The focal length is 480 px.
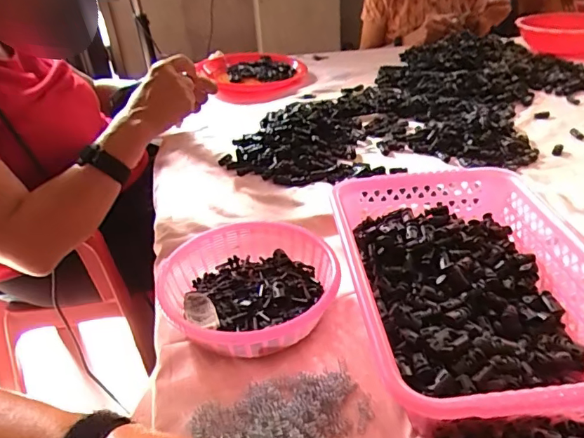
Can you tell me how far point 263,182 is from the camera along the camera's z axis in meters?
0.70

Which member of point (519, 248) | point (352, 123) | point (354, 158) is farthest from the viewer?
point (352, 123)

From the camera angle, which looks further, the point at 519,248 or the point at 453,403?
the point at 519,248

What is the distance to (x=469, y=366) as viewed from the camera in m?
0.35

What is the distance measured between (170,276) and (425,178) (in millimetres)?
301

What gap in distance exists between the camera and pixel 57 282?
0.74m

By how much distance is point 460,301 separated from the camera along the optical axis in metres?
0.42

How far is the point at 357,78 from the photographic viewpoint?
109.0 cm

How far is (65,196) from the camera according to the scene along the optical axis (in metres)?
0.60

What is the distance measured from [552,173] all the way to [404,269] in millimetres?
364

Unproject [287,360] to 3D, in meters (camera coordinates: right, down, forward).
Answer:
(-0.004, 0.126, 0.425)

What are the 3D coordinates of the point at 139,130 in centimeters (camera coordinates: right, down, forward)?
(-21.0, -12.1, 66.1)

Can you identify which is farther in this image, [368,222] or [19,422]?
[368,222]

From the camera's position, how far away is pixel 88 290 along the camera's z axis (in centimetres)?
74.7

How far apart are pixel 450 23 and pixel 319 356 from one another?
114.1cm

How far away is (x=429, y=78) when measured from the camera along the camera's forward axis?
99.0 centimetres

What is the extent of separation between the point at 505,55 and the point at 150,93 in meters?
0.87

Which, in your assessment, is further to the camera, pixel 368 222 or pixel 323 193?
pixel 323 193

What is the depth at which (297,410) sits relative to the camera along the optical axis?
369 mm

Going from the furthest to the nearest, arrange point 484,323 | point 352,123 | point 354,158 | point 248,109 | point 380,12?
point 380,12
point 248,109
point 352,123
point 354,158
point 484,323

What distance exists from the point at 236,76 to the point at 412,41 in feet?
1.86

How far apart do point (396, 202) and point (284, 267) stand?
15.3cm

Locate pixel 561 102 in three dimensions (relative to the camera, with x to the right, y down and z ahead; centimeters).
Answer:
(52.8, -22.8, 91.3)
